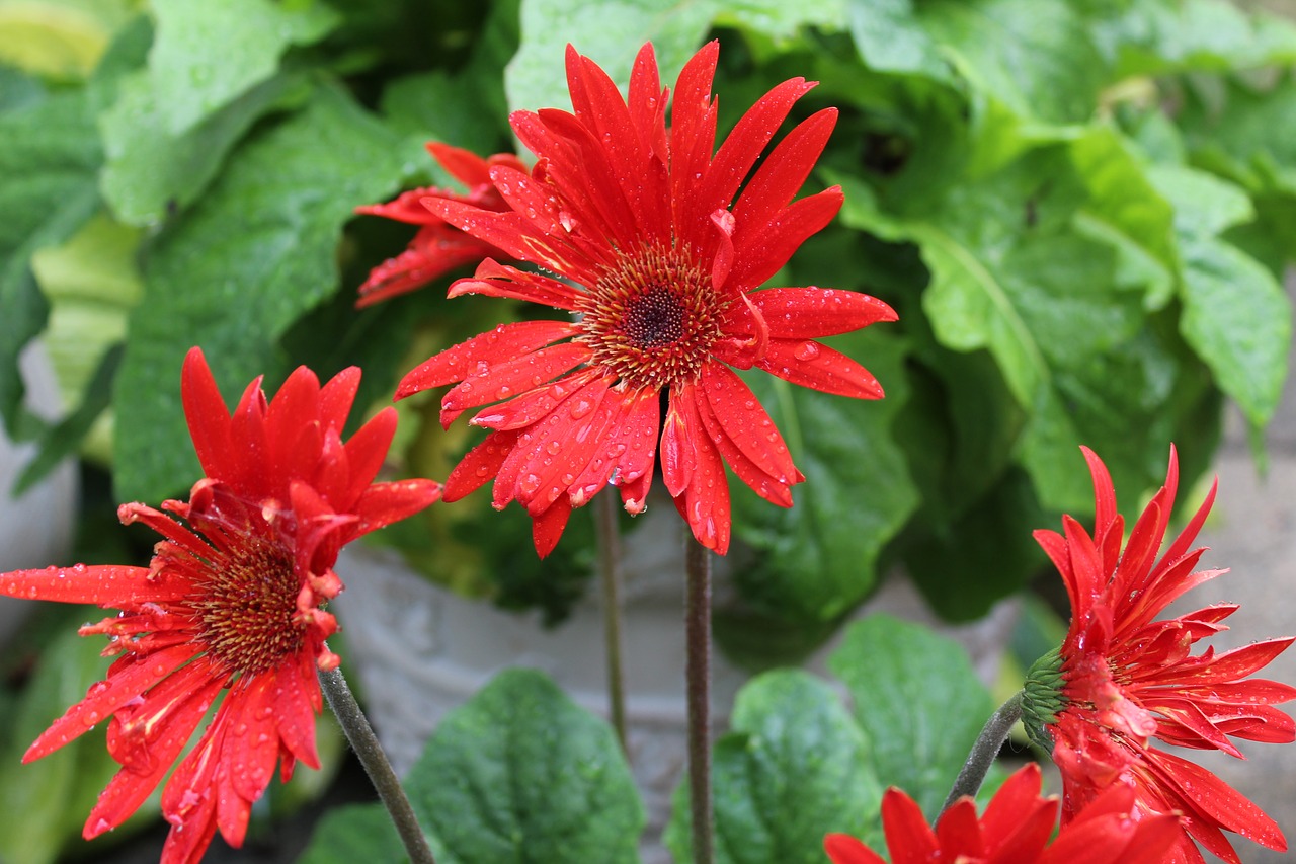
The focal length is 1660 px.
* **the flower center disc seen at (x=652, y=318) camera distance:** 272 millimeters
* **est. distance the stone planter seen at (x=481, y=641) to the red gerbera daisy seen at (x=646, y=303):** 208 millimeters
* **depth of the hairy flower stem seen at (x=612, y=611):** 366 millimeters
